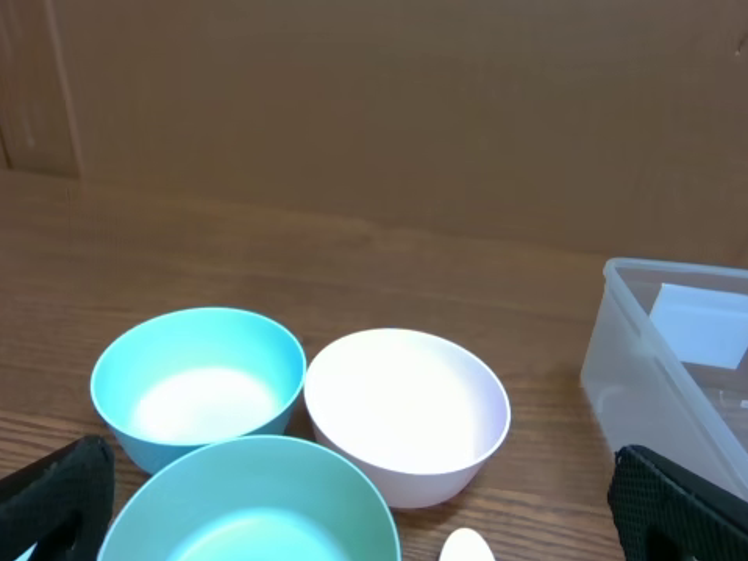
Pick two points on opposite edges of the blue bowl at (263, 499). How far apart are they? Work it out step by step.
Physical size: about 10.8 cm
Edge pixels: (131, 499), (381, 499)
Size in the image = 381 - 131 = 250 px
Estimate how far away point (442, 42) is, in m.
0.515
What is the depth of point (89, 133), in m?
0.609
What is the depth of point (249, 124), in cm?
58.0
